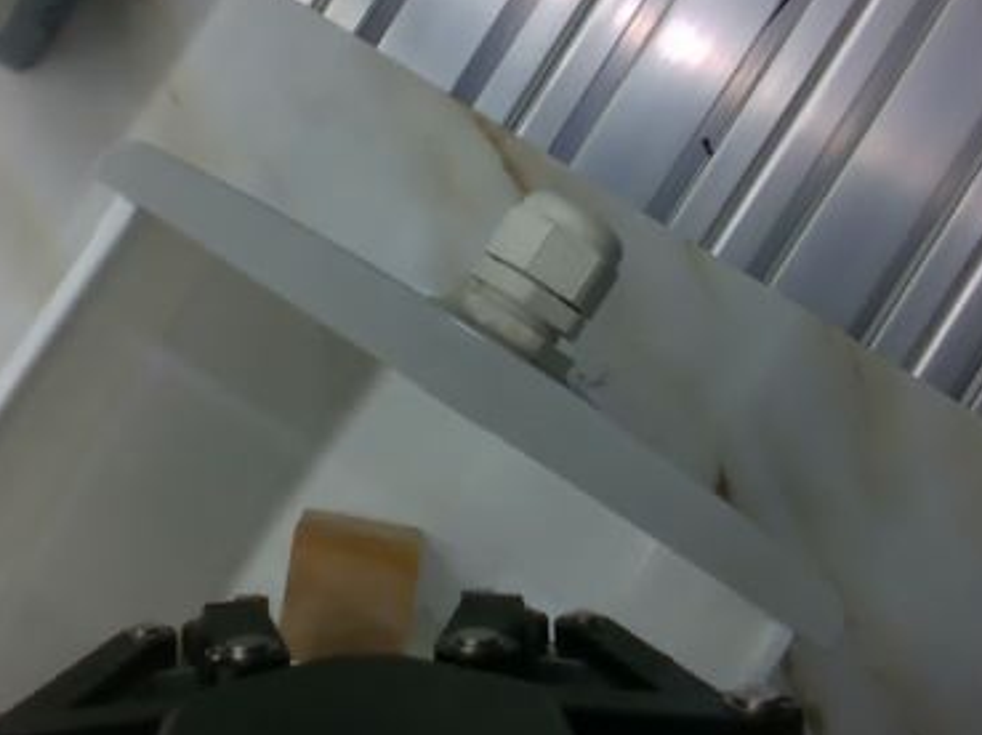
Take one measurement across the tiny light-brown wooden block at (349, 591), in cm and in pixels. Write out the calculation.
Real size ≈ 2.9 cm
Endpoints: (289, 582), (413, 601)
Size in pixels = √((413 - 289)² + (601 - 582)²) = 125 px
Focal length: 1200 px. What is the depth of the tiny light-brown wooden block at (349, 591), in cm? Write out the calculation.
Distance from the camera = focal length × real size / size in pixels = 1200 × 2.9 / 125 = 27.8 cm
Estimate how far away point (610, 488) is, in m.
0.227
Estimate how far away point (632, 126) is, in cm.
41.6
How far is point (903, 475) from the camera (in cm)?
40.9
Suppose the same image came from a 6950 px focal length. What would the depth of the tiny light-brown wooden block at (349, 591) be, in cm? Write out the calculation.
Distance from the camera = focal length × real size / size in pixels = 6950 × 2.9 / 125 = 161.2 cm
